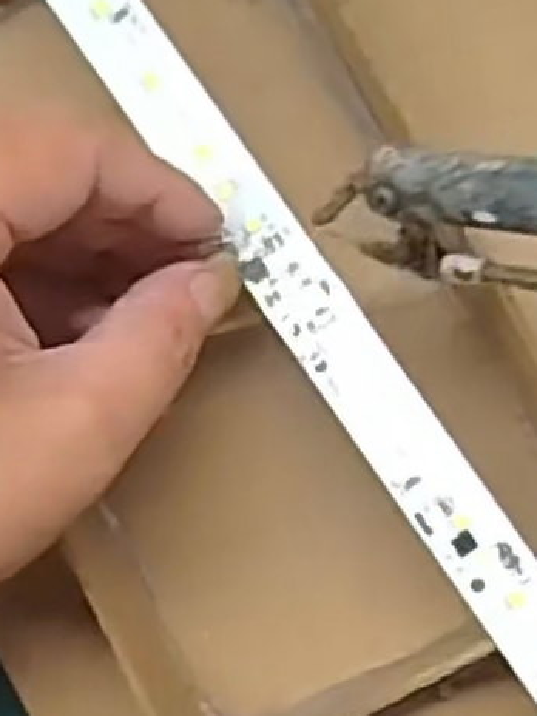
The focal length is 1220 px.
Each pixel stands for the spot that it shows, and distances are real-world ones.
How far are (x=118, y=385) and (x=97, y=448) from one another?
0.042 ft

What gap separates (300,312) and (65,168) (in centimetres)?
6.6

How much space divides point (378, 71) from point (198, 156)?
0.06 m

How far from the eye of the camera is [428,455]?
0.26m

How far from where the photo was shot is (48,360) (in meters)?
0.23

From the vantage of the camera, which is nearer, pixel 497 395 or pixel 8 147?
pixel 8 147

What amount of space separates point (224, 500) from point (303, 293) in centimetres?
5.9

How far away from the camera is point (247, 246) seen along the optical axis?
0.907 feet

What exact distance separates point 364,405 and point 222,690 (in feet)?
0.27

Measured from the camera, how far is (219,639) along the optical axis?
0.30m

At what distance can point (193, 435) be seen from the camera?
0.30 metres

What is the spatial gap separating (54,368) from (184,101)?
8.4 centimetres

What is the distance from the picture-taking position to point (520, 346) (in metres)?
0.29

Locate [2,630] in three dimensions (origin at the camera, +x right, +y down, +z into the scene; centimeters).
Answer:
(-6.6, 6.8, 30.0)

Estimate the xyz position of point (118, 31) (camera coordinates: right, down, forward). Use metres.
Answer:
(-0.034, -0.072, 0.288)

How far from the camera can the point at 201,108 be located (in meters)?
0.28

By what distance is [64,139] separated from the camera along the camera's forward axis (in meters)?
0.23

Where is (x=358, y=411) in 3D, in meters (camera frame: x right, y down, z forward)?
(0.020, 0.012, 0.267)

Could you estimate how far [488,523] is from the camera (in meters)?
0.26
